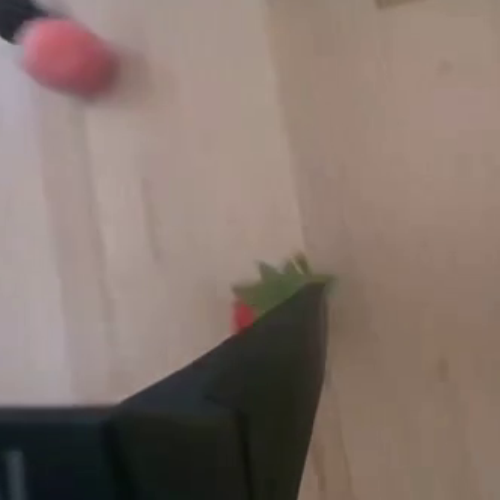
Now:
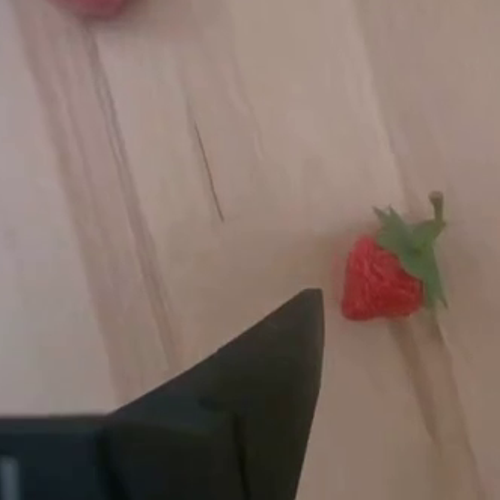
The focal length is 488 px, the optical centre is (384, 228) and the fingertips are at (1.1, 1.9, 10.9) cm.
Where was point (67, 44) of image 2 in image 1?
[62, 118]
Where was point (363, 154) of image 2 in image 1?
[274, 217]
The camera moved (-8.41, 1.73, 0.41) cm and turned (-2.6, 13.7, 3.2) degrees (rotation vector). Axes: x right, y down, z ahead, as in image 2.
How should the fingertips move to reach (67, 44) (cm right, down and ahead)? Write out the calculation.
Match in image 1: (62, 118)
Lens distortion: small
Corrected for the turn = (62, 118) rotated by (2.6, -13.7, -3.2) degrees = (-156, 93)
Disparity in x = -156 - 67 = -223 px
Pixels from centre = -156 - 384 = -540 px
Depth = (focal length × move right - pixels from centre × move ahead) / disparity = (488 × (-8.41) - (-540) × 0.41) / (-223) = (-4104.08 - (-221.4)) / (-223) = -3882.68 / (-223) = 17.4 cm
Right of the camera ≈ -11.5 cm
Down from the camera ≈ -6.6 cm
Offset = (right, down, depth) - fingertips = (-11.5, -6.6, 17.4) - (1.1, 1.9, 10.9) = (-12.6, -8.5, 6.5) cm
Between the fingers? no
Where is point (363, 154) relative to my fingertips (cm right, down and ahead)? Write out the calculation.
Match in image 1: (274, 217)
Lens distortion: small
Corrected for the turn = (274, 217) rotated by (2.6, -13.7, -3.2) degrees = (140, 203)
Disparity in x = 140 - 363 = -223 px
Pixels from centre = 140 - 384 = -244 px
Depth = (focal length × move right - pixels from centre × move ahead) / disparity = (488 × (-8.41) - (-244) × 0.41) / (-223) = (-4104.08 - (-100.04)) / (-223) = -4004.04 / (-223) = 18.0 cm
Right of the camera = (x - centre x) × depth / focal length = (363 - 384) × 18.0 / 488 = -0.8 cm
Down from the camera = (y - centre y) × depth / focal length = (154 - 228) × 18.0 / 488 = -2.7 cm
Offset = (right, down, depth) - fingertips = (-0.8, -2.7, 18.0) - (1.1, 1.9, 10.9) = (-1.9, -4.6, 7.1) cm
Between the fingers? no
